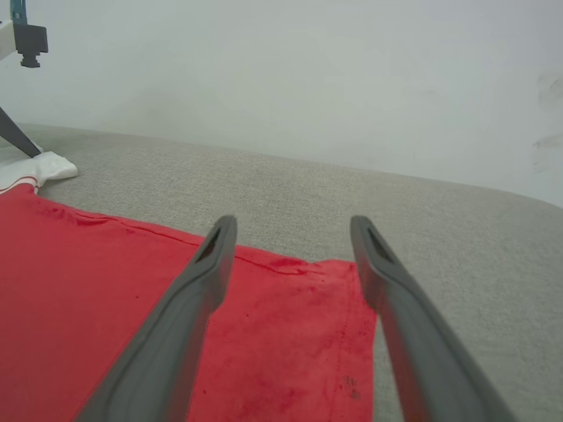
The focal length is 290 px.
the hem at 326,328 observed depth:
16.9 centimetres
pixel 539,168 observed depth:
46.5 centimetres
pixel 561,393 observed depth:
14.7 centimetres
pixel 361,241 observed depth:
9.3 centimetres
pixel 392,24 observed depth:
41.0 centimetres
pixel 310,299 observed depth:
18.3 centimetres
